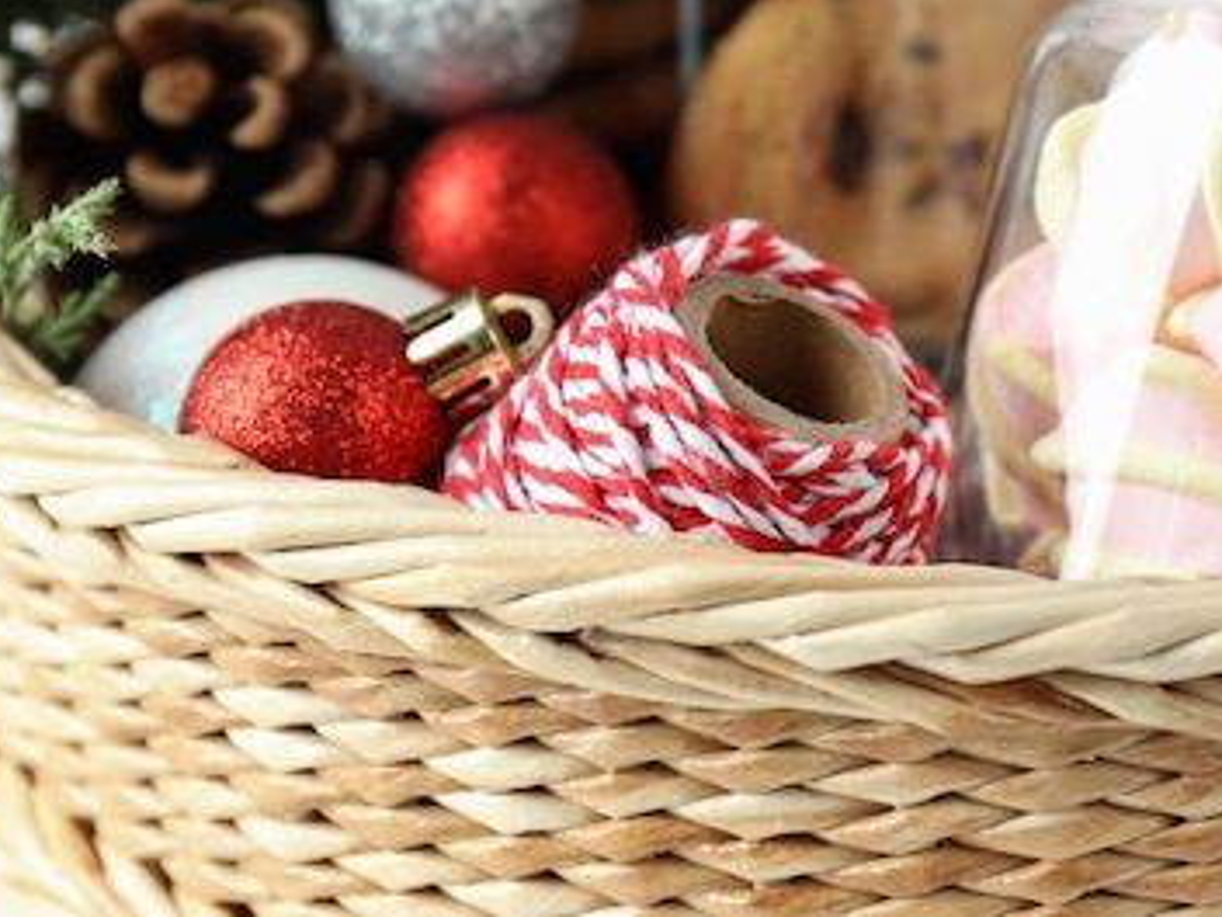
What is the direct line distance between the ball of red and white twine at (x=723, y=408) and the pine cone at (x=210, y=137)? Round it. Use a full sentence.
The pine cone at (x=210, y=137) lies at a distance from the ball of red and white twine at (x=723, y=408) of about 0.17 meters.

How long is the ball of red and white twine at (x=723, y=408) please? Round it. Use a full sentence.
Tip to tip, the ball of red and white twine at (x=723, y=408) measures about 0.06 meters.

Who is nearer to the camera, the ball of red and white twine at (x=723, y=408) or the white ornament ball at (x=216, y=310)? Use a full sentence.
Between the ball of red and white twine at (x=723, y=408) and the white ornament ball at (x=216, y=310), the one that comes first in depth is the ball of red and white twine.

